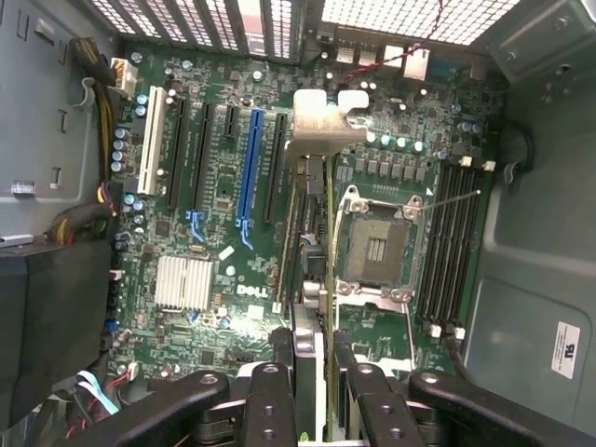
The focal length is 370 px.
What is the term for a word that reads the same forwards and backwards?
A palindrome.
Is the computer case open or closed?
It is open.
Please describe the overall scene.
The view looks into a grey metal computer case containing a green circuit board with expansion slots, memory slots and a processor socket. A black robotic gripper reaches in from the bottom edge and appears to hold a thin card with a metal bracket, seen edge-on. Cables and a black component are visible along the left side.
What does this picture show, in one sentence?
It shows a gripper holding a thin, bracketed component above the green circuit board inside a desktop computer case.
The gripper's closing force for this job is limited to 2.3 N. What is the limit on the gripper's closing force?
The closing force is limited to 2.3 N.
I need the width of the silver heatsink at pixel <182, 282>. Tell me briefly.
Something like 1.8 in.
